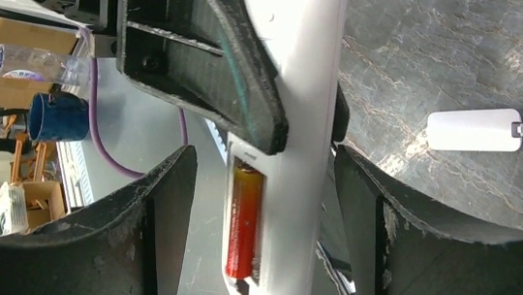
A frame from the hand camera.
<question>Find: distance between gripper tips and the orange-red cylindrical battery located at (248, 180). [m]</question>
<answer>My estimate: 0.019 meters.</answer>
